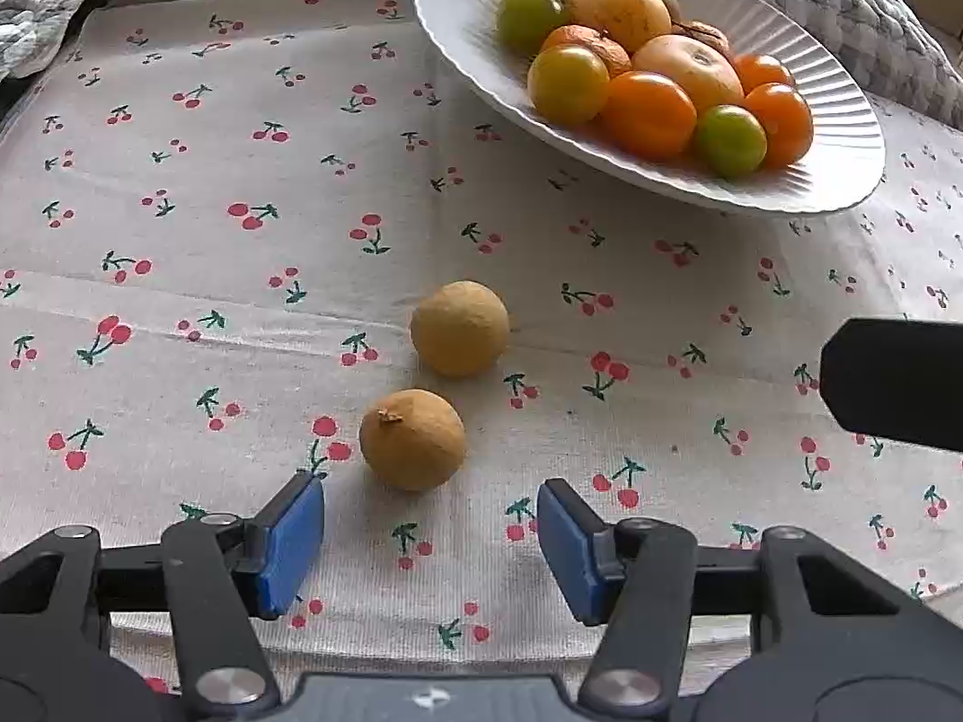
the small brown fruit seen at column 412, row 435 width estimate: 1.0 inches.
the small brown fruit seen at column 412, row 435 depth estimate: 6.2 inches.
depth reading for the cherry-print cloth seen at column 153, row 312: 7.6 inches.
